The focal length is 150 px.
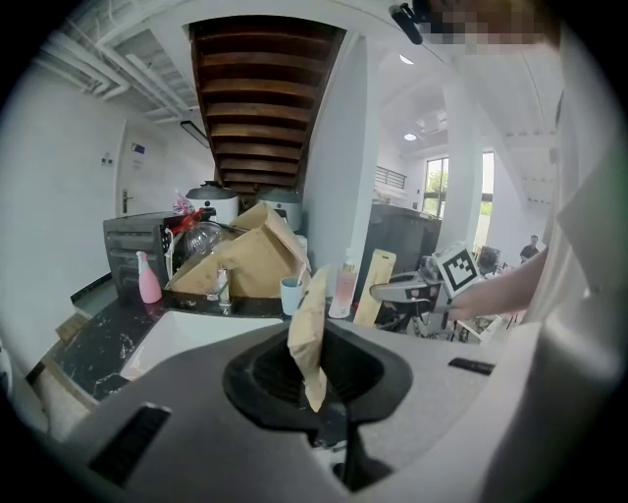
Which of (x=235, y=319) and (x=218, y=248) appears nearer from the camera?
(x=235, y=319)

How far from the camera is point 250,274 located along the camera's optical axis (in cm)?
54.0

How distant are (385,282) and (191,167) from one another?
4.07 m

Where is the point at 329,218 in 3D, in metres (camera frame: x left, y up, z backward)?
(-0.133, 0.250, -1.247)

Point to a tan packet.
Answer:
[306,333]

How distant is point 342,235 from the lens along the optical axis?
3.172ft

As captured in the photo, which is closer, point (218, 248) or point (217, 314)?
point (217, 314)

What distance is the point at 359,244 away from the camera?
863 millimetres

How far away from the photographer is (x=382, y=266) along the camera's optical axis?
275 mm

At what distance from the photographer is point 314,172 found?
1.90 metres

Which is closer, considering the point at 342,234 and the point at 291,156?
the point at 342,234

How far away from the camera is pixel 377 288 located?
264 mm

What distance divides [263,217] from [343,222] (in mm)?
522

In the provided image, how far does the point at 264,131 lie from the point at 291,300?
196.2 centimetres

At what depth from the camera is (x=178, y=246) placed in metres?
0.62

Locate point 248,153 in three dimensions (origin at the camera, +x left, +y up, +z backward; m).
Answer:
(0.883, 1.279, -1.721)

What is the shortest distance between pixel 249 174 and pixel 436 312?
268.1cm

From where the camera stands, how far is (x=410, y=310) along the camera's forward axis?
0.26m
